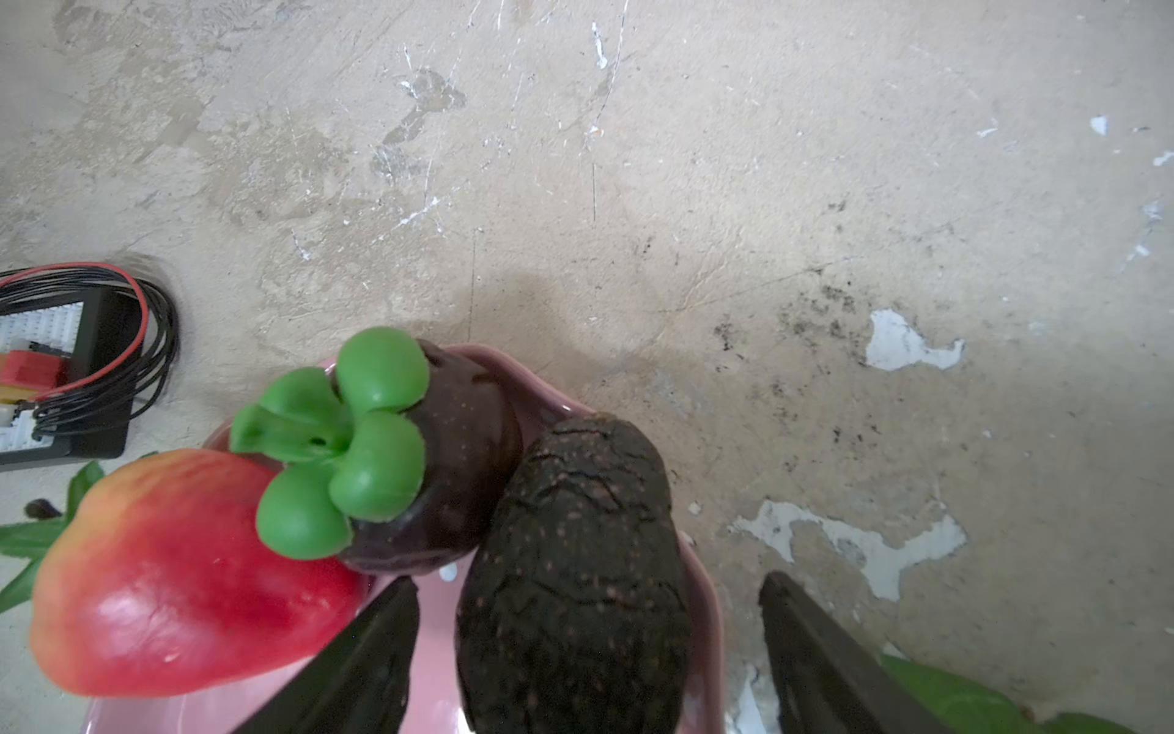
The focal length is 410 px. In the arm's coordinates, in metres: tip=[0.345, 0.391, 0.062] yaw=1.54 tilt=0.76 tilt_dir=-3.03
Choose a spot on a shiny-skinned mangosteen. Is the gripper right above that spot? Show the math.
Shiny-skinned mangosteen: at (456, 457)
Going straight down, the gripper lands at: (586, 601)
Error right in the image ≈ -0.028 m
Error up in the image ≈ 0.030 m
Image right, in the arm's axes = (cos(yaw), sin(yaw)) = (cos(1.54), sin(1.54)) = (0.031, 1.000)
Image up, in the arm's axes = (-sin(yaw), cos(yaw)) = (-1.000, 0.031)
Move = error right · image right + error up · image up = -0.028 · (0.031, 1.000) + 0.030 · (-1.000, 0.031) = (-0.031, -0.027) m
Goal = tip + move = (0.345, 0.391) + (-0.031, -0.027) = (0.314, 0.364) m
Distance to move = √((-0.031)² + (-0.027)²) = 0.041 m
Lined up (within 0.02 m)? 0.041 ≥ 0.02, so no
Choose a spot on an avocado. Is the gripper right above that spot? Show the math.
Avocado: at (575, 572)
Going straight down, the gripper lands at: (586, 601)
Error right in the image ≈ 0.001 m
Error up in the image ≈ 0.009 m
Image right, in the arm's axes = (cos(yaw), sin(yaw)) = (cos(1.54), sin(1.54)) = (0.031, 1.000)
Image up, in the arm's axes = (-sin(yaw), cos(yaw)) = (-1.000, 0.031)
Move = error right · image right + error up · image up = 0.001 · (0.031, 1.000) + 0.009 · (-1.000, 0.031) = (-0.009, 0.001) m
Goal = tip + move = (0.345, 0.391) + (-0.009, 0.001) = (0.336, 0.392) m
Distance to move = √((-0.009)² + 0.001²) = 0.009 m
Lined up (within 0.02 m)? 0.009 < 0.02, so yes
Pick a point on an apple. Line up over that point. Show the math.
Apple: at (172, 578)
Going straight down, the gripper lands at: (586, 601)
Error right in the image ≈ -0.101 m
Error up in the image ≈ 0.003 m
Image right, in the arm's axes = (cos(yaw), sin(yaw)) = (cos(1.54), sin(1.54)) = (0.031, 1.000)
Image up, in the arm's axes = (-sin(yaw), cos(yaw)) = (-1.000, 0.031)
Move = error right · image right + error up · image up = -0.101 · (0.031, 1.000) + 0.003 · (-1.000, 0.031) = (-0.006, -0.101) m
Goal = tip + move = (0.345, 0.391) + (-0.006, -0.101) = (0.339, 0.290) m
Distance to move = √((-0.006)² + (-0.101)²) = 0.101 m
Lined up before moving (within 0.02 m)? 0.101 ≥ 0.02, so no
